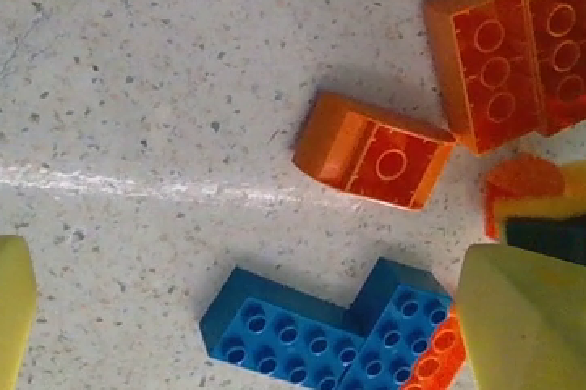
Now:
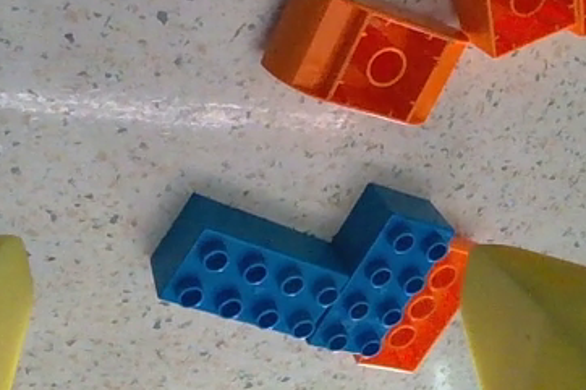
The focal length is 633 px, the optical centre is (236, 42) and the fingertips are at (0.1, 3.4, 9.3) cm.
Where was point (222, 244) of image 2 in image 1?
[261, 310]
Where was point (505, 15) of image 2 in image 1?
[484, 121]
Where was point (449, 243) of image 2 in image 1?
[448, 309]
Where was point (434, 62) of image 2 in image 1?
[429, 159]
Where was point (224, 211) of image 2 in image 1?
[260, 282]
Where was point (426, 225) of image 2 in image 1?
[428, 293]
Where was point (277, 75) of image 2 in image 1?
[304, 170]
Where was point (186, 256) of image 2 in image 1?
[233, 319]
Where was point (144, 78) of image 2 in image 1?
[200, 174]
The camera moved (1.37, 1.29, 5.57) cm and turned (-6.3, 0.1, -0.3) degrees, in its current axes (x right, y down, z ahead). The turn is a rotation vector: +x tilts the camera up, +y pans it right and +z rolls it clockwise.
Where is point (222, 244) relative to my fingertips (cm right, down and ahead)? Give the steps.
In image 1: (261, 310)
Lens distortion: small
Corrected for the turn = (261, 310) rotated by (6.3, -0.1, 0.3) degrees = (258, 231)
Disparity in x = 258 − 222 = 36 px
Pixels from centre = 258 − 236 = 22 px
Depth = (focal length × move right − pixels from centre × move ahead) / disparity = (633 × 1.37 − 22 × 5.57) / 36 = (867.21 − 122.54) / 36 = 744.67 / 36 = 20.7 cm
Right of the camera = (x − centre x) × depth / focal length = (222 − 236) × 20.7 / 633 = -0.5 cm
Down from the camera = (y − centre y) × depth / focal length = (244 − 42) × 20.7 / 633 = 6.6 cm
From the fingertips = (right, down, depth) − fingertips = (-0.5, 6.6, 20.7) − (0.1, 3.4, 9.3) = (-0.6, 3.2, 11.4) cm
If I closed now, would that point be between the fingertips? no
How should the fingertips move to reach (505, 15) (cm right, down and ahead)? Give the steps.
In image 1: (484, 121)
Lens distortion: small
Corrected for the turn = (484, 121) rotated by (6.3, -0.1, 0.3) degrees = (481, 52)
Disparity in y = 52 − 15 = 37 px
Pixels from centre = 52 − 42 = 10 px
Depth = (focal length × move down − pixels from centre × move ahead) / disparity = (633 × 1.29 − 10 × 5.57) / 37 = (816.57 − 55.7) / 37 = 760.87 / 37 = 20.6 cm
Right of the camera = (x − centre x) × depth / focal length = (505 − 236) × 20.6 / 633 = 8.8 cm
Down from the camera = (y − centre y) × depth / focal length = (15 − 42) × 20.6 / 633 = -0.9 cm
From the fingertips = (right, down, depth) − fingertips = (8.8, -0.9, 20.6) − (0.1, 3.4, 9.3) = (8.7, -4.3, 11.3) cm
If I closed now, would that point be between the fingertips? no
